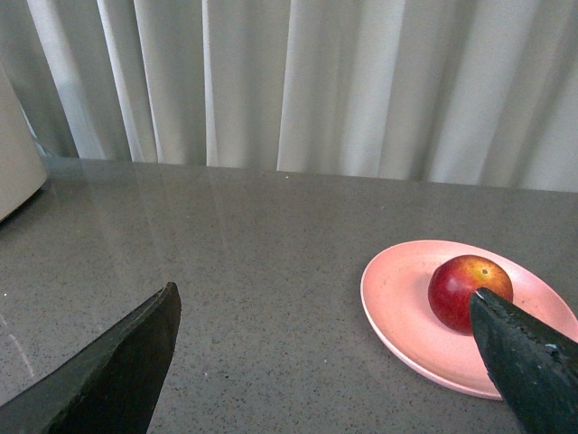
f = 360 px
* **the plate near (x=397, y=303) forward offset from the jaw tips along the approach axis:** 23.8 centimeters
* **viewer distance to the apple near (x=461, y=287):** 35.5 centimeters
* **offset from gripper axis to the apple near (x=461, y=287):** 16.2 centimeters to the right / 16.4 centimeters down
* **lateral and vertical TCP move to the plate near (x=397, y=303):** 11.9 centimeters to the right / 22.2 centimeters down
